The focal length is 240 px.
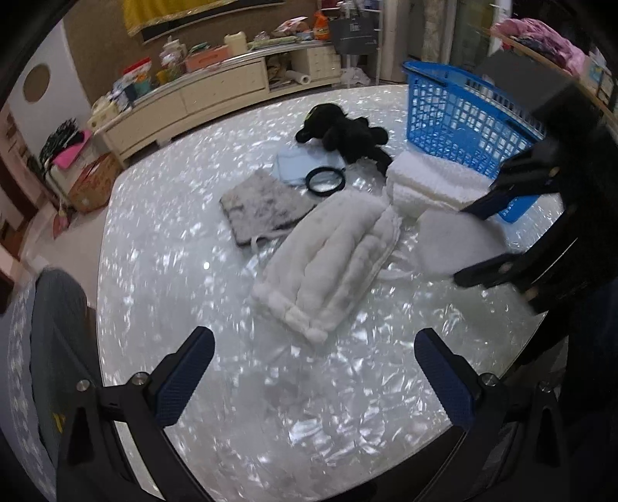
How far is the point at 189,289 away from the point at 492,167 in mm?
374

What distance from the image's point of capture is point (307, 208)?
254 millimetres

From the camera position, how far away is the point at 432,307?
19.6 cm

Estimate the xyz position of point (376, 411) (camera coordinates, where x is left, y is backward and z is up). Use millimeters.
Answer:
(-51, -155, -121)

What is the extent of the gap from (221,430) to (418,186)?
0.996ft

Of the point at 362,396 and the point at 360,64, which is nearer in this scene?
the point at 362,396

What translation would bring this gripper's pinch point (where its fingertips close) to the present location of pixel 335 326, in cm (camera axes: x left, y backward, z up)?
(-1.9, -5.9, -2.1)

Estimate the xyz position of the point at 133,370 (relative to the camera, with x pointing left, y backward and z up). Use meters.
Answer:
(0.185, -0.171, -0.115)

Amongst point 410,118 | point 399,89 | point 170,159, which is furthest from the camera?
point 399,89

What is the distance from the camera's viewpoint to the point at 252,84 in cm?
121.5

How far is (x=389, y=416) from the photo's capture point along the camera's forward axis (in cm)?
15.1

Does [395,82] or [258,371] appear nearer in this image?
[258,371]

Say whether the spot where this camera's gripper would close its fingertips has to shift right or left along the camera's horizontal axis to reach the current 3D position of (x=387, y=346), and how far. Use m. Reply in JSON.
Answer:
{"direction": "right", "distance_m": 0.063}

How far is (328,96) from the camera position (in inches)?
17.29

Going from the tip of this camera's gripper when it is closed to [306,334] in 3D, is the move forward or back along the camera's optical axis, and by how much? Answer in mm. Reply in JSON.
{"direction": "forward", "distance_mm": 57}

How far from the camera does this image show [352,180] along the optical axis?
11.14 inches

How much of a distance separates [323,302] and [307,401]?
0.271 feet

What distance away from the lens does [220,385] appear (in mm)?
170

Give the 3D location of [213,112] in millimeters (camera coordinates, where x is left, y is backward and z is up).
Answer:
(649, -1237, 955)

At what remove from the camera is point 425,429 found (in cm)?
14.1

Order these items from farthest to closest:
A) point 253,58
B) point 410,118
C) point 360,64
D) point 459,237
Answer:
point 360,64, point 253,58, point 410,118, point 459,237

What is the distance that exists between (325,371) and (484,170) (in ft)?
0.96

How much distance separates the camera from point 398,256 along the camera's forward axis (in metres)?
0.23

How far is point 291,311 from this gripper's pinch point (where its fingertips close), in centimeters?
6.7

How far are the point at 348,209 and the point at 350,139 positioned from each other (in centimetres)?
10.5

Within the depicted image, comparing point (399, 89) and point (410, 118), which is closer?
point (410, 118)

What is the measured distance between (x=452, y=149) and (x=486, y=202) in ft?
0.45
